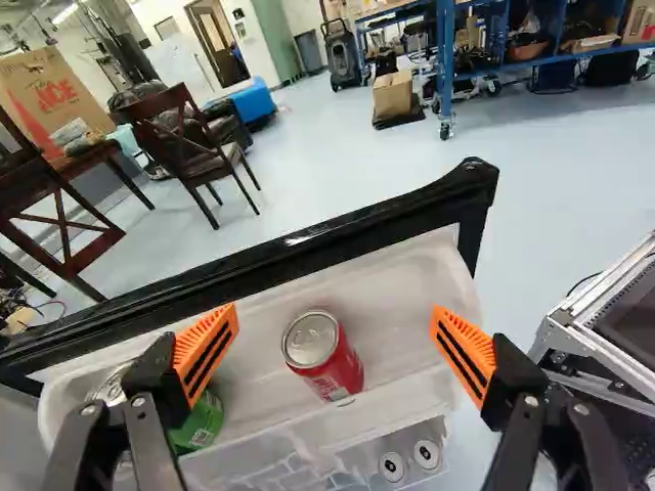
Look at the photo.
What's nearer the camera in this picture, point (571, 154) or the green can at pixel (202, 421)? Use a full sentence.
In the depth comparison of point (571, 154) and the green can at pixel (202, 421), the closer one is the green can at pixel (202, 421).
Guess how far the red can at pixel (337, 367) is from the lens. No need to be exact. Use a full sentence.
The image puts the red can at pixel (337, 367) at a depth of 21 cm.
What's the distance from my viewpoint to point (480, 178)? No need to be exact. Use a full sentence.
Point (480, 178) sits 19 cm from the camera.
